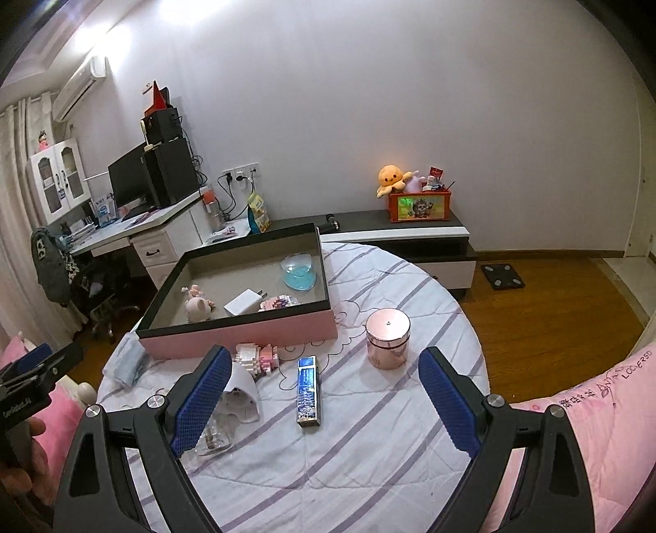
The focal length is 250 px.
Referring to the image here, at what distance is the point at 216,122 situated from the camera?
3.976ft

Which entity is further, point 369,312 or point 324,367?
point 369,312

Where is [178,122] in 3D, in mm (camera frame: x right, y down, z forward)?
(-868, -958, 1119)

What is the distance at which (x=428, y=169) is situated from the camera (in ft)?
4.12

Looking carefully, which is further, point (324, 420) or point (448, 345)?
point (448, 345)

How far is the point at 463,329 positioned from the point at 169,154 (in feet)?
5.04

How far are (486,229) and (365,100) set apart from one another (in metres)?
1.10

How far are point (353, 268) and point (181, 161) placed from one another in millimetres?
1376

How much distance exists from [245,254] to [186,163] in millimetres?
1217

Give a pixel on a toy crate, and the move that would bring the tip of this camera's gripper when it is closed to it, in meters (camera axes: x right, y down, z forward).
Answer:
(418, 207), offset (0.488, -0.412, 1.062)

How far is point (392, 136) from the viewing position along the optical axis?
1182mm

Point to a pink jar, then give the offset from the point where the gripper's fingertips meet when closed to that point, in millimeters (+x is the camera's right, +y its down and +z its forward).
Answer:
(388, 338), offset (60, 18, 100)

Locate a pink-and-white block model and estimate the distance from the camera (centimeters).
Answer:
(258, 357), 27.5 centimeters

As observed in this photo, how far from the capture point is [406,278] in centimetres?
37.0

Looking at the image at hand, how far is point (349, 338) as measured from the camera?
0.30 meters

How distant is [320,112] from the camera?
115.2cm

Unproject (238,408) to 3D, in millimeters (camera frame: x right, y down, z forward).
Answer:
(-87, 130, 225)

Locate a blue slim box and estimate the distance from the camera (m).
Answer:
[308,388], 0.236 m

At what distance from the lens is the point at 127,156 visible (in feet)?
3.88

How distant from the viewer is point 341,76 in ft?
3.33

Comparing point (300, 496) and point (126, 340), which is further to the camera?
point (126, 340)
